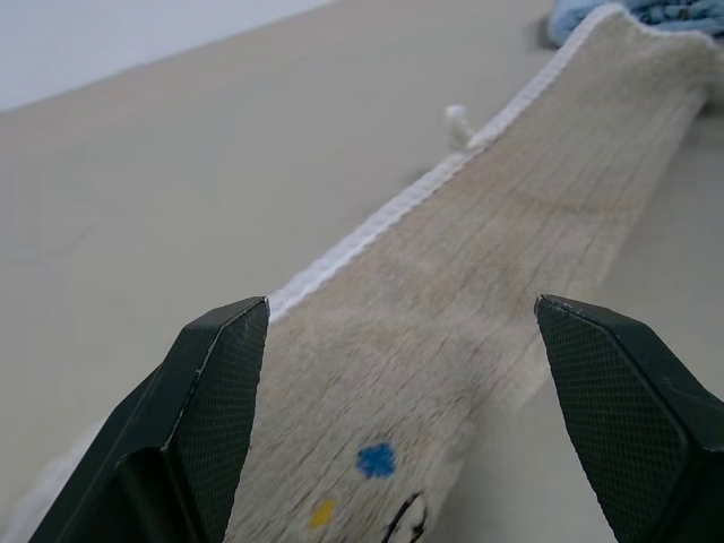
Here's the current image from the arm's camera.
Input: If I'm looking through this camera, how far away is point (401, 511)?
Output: 10.8 centimeters.
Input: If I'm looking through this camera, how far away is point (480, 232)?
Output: 18.6 centimeters.
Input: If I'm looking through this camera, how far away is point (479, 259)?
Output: 17.2 centimeters.
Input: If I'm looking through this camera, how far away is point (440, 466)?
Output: 11.5 centimeters.
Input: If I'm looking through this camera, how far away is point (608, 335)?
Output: 7.6 centimeters.
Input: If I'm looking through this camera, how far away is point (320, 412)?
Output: 12.7 centimeters.
